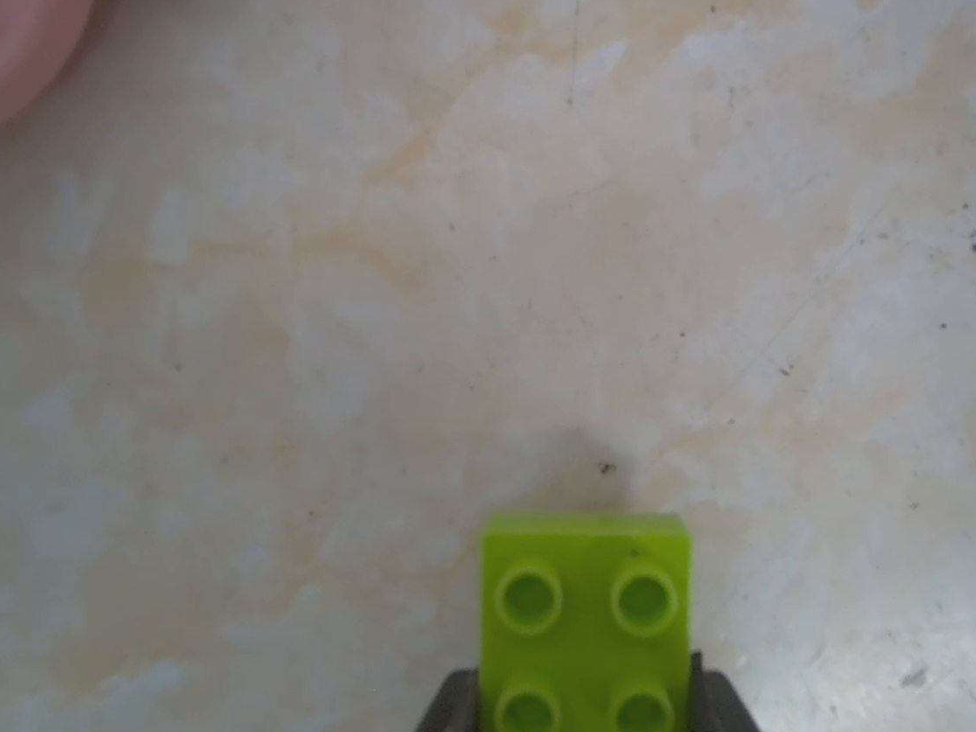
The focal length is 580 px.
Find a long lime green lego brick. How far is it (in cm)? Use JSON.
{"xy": [586, 577], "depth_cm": 8.1}
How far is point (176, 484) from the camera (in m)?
0.100
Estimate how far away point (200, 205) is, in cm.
9.8
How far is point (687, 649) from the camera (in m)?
0.080
